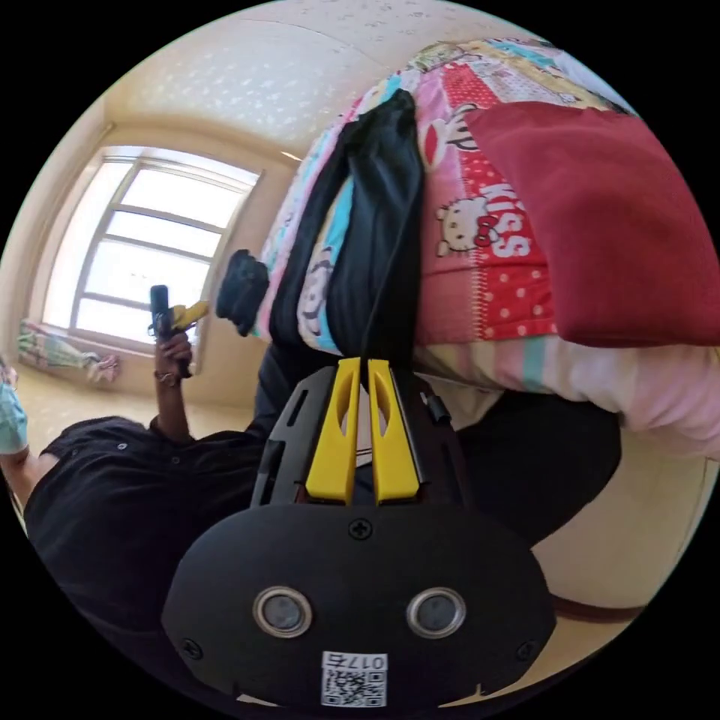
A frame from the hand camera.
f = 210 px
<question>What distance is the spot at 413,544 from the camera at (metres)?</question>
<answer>0.040 metres.</answer>
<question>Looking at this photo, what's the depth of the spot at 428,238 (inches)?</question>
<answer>Roughly 8.6 inches.</answer>
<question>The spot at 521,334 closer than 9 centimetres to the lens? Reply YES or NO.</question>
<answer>NO</answer>
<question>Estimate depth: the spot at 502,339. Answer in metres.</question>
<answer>Its depth is about 0.176 metres.</answer>
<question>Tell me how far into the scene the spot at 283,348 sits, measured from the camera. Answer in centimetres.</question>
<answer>Depth: 63.0 centimetres.</answer>
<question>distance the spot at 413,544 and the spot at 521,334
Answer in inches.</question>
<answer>7.9 inches</answer>
